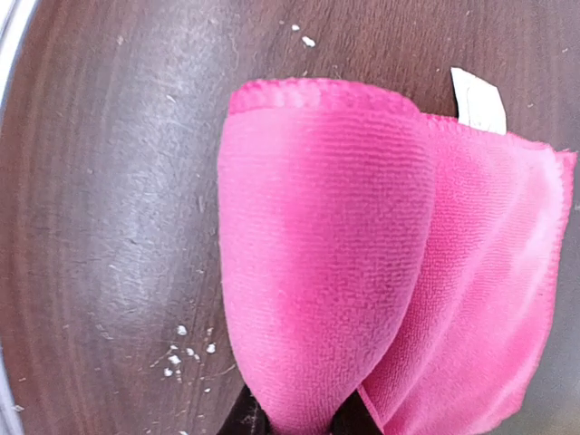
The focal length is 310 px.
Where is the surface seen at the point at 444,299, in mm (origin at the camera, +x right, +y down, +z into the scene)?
(55, 31, 101)

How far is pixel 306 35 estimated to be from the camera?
0.310ft

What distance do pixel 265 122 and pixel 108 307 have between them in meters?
0.098

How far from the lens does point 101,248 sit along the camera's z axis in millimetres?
99

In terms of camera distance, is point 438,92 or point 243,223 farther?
point 438,92

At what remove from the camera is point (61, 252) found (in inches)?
3.83

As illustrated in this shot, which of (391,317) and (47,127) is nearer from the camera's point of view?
(391,317)

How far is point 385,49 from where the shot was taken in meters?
0.097

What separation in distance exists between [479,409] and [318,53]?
0.602 feet

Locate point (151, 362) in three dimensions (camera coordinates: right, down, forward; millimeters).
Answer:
(-58, 60, 107)

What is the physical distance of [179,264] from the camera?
0.336ft

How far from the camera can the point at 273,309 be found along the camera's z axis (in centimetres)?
6.0

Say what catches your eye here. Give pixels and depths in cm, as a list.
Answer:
- pink towel (317,245): 5.8 cm

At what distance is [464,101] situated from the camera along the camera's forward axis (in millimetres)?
102

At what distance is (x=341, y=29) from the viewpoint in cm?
9.5

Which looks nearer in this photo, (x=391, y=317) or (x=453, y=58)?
(x=391, y=317)

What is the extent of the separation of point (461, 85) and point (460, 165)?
0.035m

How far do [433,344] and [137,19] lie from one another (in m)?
0.169
